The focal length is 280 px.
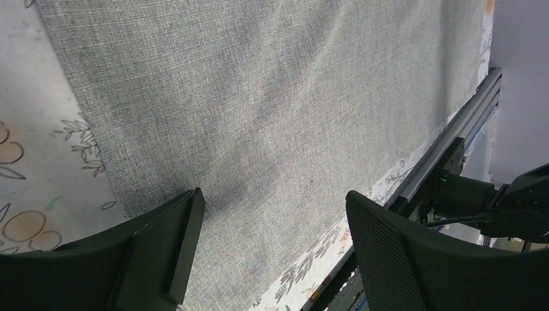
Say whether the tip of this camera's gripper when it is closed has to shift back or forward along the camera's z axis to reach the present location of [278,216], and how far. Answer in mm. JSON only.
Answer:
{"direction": "forward", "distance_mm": 51}

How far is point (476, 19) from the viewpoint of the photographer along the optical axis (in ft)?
1.24

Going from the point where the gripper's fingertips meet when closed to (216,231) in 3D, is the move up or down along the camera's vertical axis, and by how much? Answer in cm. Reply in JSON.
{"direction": "down", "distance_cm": 2.5}

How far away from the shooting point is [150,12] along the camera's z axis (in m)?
0.12

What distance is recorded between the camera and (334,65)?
0.20 m

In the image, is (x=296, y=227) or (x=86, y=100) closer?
(x=86, y=100)

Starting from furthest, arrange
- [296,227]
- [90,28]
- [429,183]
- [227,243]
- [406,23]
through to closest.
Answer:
[429,183] > [406,23] > [296,227] > [227,243] > [90,28]

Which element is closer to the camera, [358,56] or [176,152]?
[176,152]

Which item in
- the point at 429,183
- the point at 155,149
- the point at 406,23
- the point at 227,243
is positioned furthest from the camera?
the point at 429,183

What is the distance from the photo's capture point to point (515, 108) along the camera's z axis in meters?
0.55

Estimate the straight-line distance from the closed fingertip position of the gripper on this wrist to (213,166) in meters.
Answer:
0.04

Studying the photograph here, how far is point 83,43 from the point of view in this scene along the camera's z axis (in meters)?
0.10

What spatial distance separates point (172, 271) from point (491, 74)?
2.072 ft

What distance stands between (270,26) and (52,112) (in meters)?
0.12

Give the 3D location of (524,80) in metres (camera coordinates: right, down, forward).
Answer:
(0.460, -0.145, 0.510)

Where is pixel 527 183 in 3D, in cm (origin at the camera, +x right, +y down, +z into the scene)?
(27.9, 2.8, 30.5)

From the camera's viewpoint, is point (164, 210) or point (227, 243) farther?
point (227, 243)

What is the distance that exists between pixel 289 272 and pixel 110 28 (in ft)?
0.65

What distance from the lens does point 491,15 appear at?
0.41 m

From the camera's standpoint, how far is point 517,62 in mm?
502

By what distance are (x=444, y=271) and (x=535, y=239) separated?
1.135 feet

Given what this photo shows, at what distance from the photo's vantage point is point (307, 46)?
0.18 m

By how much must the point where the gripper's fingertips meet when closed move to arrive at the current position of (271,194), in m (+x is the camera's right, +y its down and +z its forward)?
(-0.001, 0.006, 0.041)

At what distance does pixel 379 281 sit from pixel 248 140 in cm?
10.3

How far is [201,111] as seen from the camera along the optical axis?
0.14 meters

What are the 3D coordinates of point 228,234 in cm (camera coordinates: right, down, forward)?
(-2.9, 4.7, 17.3)
